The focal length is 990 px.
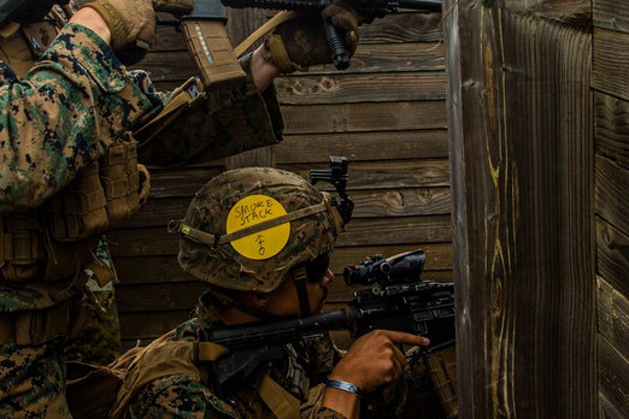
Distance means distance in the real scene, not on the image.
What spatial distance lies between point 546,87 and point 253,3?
1950 mm

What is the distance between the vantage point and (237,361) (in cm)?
275

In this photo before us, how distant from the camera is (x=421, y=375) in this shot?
125 inches

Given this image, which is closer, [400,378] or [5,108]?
[5,108]

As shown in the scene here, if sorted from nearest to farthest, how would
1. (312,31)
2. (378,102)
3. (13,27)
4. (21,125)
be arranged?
(21,125) → (13,27) → (312,31) → (378,102)

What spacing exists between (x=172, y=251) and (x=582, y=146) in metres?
3.16

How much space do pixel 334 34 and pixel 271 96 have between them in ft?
1.11

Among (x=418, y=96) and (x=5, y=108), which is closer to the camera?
(x=5, y=108)

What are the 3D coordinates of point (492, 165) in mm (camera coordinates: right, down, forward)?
(315, -78, 1754)

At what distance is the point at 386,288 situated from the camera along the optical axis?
3.05 meters

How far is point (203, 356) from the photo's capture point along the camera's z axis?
274 cm

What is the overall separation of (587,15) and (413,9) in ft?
6.56

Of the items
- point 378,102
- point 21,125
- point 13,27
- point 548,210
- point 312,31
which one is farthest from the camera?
point 378,102

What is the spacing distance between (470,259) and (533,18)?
0.44 metres

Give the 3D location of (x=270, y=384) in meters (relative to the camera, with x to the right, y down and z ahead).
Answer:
(-0.13, 0.50, 2.83)

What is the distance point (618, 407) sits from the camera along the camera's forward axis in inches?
66.0

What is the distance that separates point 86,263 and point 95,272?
14 cm

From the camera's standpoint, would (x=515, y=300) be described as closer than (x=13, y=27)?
Yes

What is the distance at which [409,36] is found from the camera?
4.58 metres

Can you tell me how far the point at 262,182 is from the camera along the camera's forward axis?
288 cm

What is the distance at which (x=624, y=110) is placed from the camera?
1.56m

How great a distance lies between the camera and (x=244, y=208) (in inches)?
111

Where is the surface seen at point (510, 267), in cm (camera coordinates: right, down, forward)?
(35, 10, 177)
